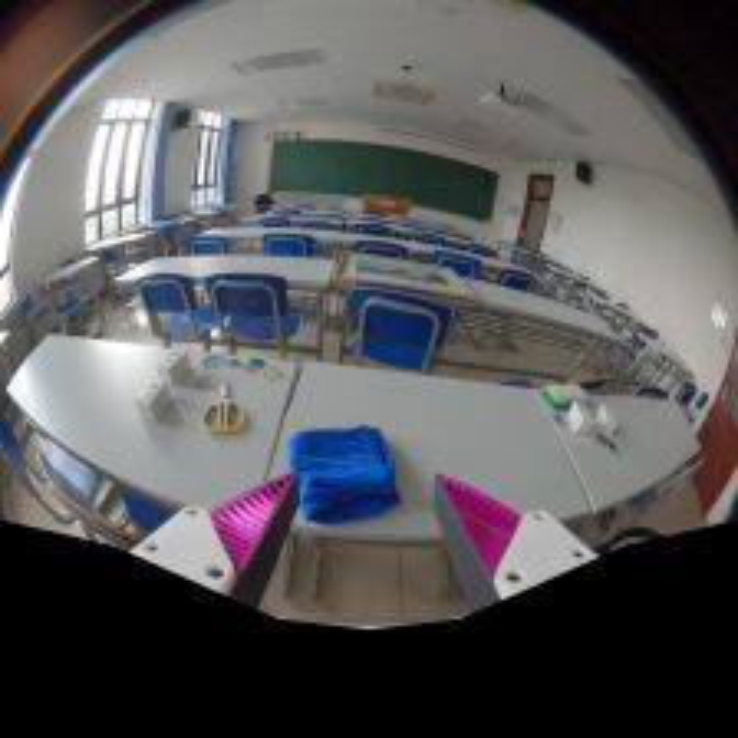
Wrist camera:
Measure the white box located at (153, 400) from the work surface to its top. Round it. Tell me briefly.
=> It stands 0.04 metres high.
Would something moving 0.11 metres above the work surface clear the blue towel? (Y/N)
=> Y
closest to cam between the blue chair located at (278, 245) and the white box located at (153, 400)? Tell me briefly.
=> Going with the white box.
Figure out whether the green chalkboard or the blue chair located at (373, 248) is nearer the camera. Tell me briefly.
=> The blue chair is the nearer one.
